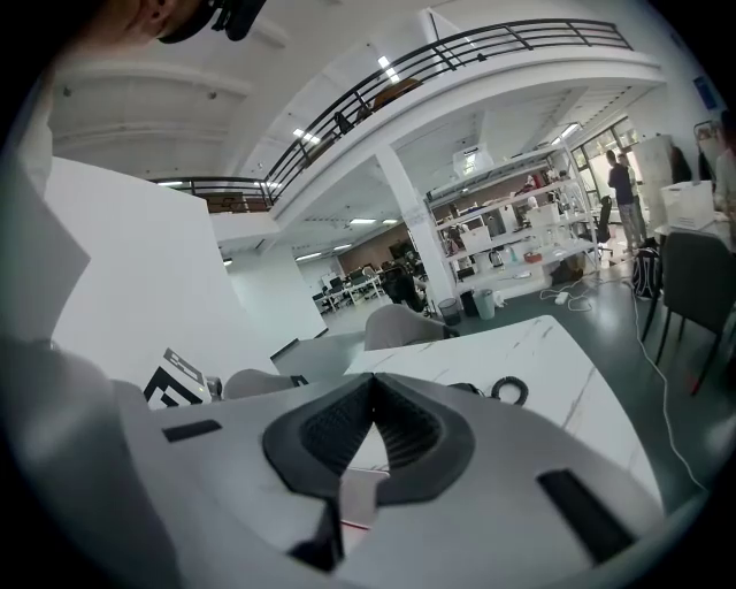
Input: What's the camera depth reading for the spot at pixel (317,227)? Answer in a sentence.
Output: The depth is 3.98 meters.
Input: What's the camera depth reading for the spot at pixel (528,315)? Answer in a sentence.
Output: The depth is 1.40 meters.
Input: What's the camera depth reading for the spot at pixel (452,273)? Answer in a sentence.
Output: The depth is 2.29 meters.
Input: What's the camera depth reading for the spot at pixel (374,232)? Answer in a sentence.
Output: The depth is 5.61 meters.
